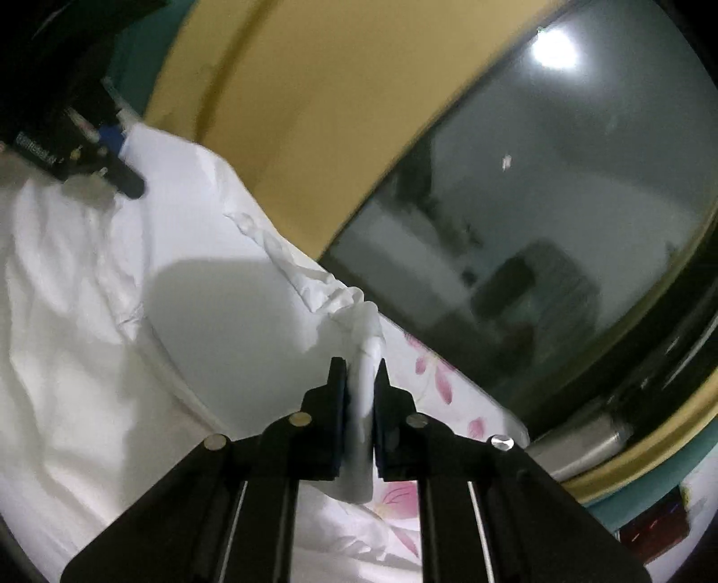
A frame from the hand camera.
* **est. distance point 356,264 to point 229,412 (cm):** 36.7
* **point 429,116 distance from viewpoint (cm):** 17.5
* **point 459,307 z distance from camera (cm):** 50.3
